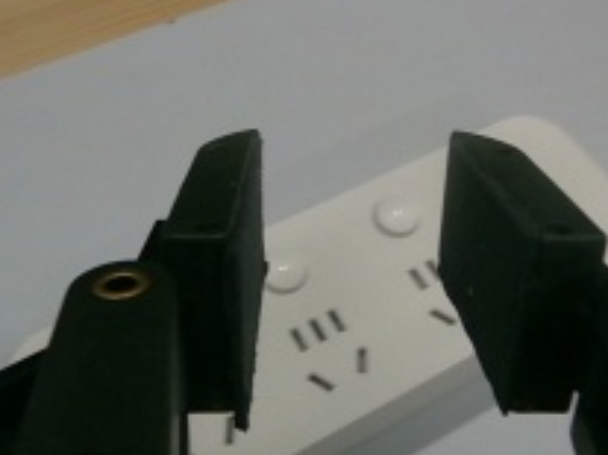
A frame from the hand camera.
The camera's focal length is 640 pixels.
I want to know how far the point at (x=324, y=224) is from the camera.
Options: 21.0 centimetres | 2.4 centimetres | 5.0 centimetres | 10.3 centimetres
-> 21.0 centimetres
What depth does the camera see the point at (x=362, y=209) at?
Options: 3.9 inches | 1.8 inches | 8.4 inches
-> 8.4 inches
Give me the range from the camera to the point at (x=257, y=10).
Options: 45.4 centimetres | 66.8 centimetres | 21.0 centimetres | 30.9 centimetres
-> 30.9 centimetres
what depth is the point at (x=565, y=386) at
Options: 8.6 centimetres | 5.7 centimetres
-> 8.6 centimetres
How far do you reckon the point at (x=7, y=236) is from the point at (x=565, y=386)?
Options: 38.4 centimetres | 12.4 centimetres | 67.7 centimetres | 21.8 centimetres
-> 21.8 centimetres
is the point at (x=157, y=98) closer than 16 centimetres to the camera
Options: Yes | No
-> No
